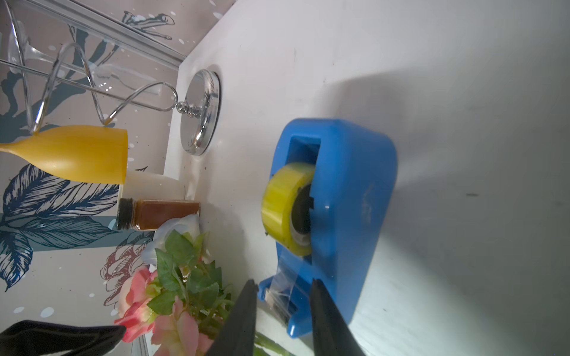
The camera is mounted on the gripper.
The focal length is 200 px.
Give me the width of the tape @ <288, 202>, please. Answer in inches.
0.9 inches.

